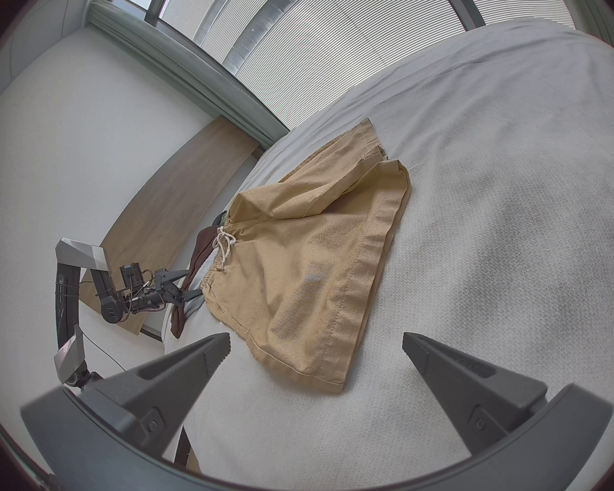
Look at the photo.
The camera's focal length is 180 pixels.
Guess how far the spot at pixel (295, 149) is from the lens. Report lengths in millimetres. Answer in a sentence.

I'd estimate 630 mm.

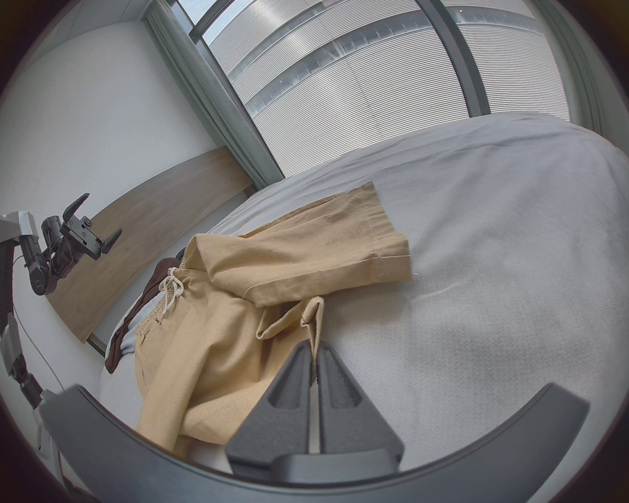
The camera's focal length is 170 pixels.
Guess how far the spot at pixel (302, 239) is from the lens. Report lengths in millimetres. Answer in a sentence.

I'd estimate 212 mm.

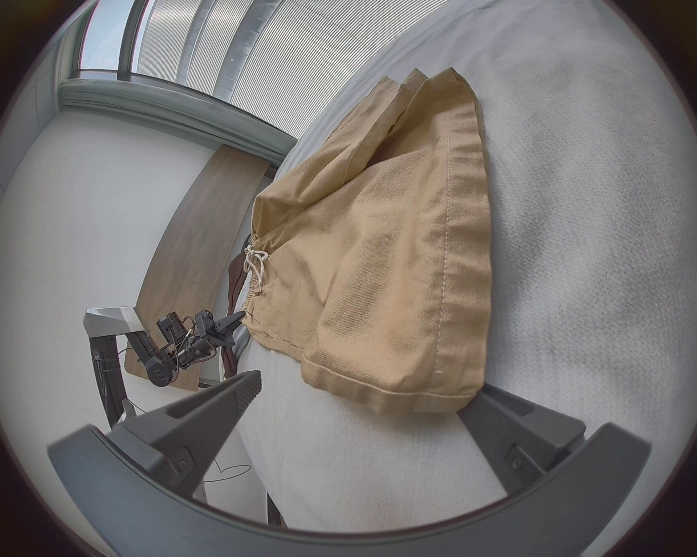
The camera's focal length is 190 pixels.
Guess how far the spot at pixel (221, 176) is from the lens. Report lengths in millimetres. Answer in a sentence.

I'd estimate 975 mm.

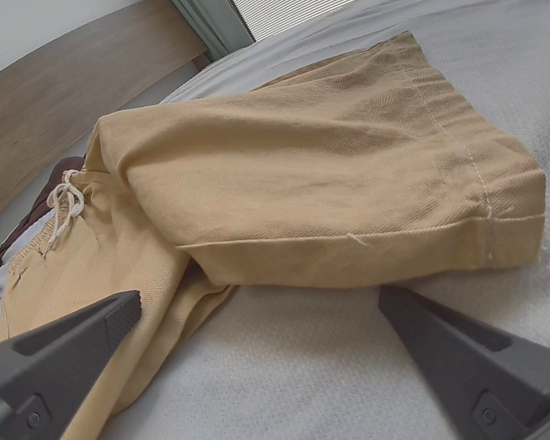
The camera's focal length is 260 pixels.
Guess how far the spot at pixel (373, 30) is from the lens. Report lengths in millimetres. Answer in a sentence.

I'd estimate 264 mm.

